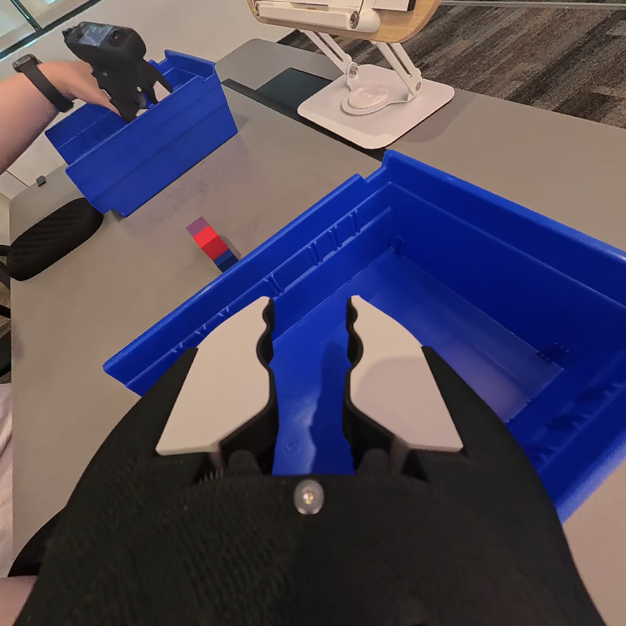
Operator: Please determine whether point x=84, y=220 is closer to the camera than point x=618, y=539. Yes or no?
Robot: no
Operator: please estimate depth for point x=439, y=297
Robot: approx. 25.3 cm
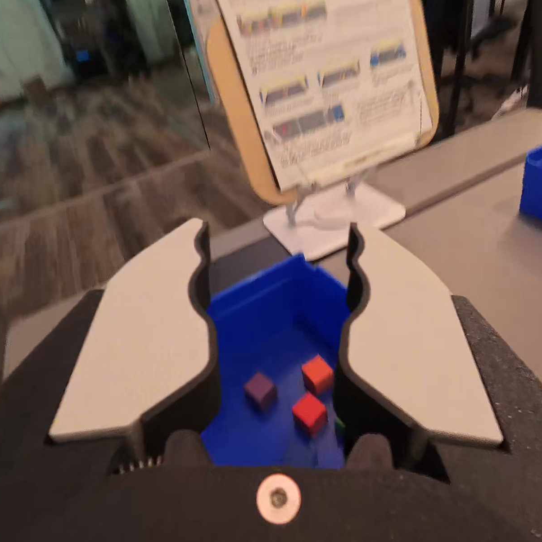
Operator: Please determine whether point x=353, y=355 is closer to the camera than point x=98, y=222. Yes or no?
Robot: yes
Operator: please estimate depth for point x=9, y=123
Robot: approx. 481.1 cm
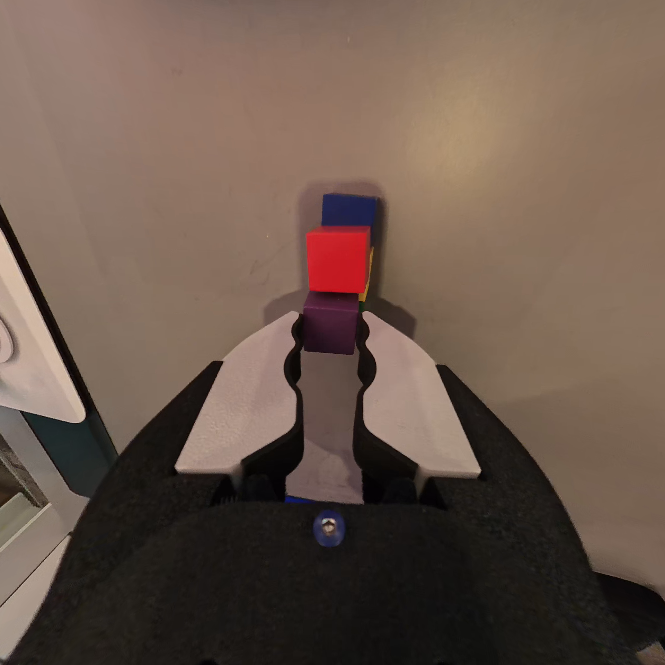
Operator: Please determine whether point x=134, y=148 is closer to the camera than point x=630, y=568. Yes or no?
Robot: yes
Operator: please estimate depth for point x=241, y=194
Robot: approx. 16.2 cm
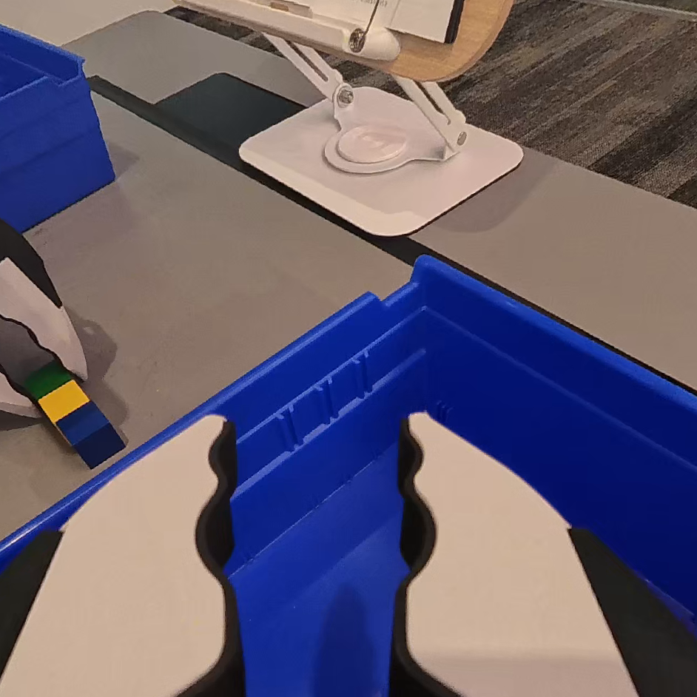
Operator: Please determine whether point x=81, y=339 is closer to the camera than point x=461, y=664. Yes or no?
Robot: no
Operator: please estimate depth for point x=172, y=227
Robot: approx. 52.9 cm
